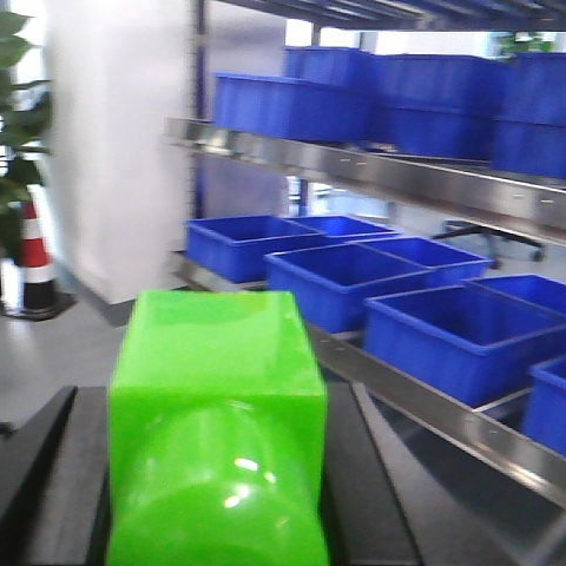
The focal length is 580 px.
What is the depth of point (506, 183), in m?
1.20
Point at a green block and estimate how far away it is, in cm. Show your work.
Pixel: (216, 355)
Endpoints: (109, 428), (324, 428)
Apparent span = 324 - 109 = 215 px
True span ≈ 3.1 cm
Depth = focal length * true span / apparent span = 580 * 3.1 / 215 = 8.4 cm
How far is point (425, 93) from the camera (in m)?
1.84
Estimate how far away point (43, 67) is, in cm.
258.1
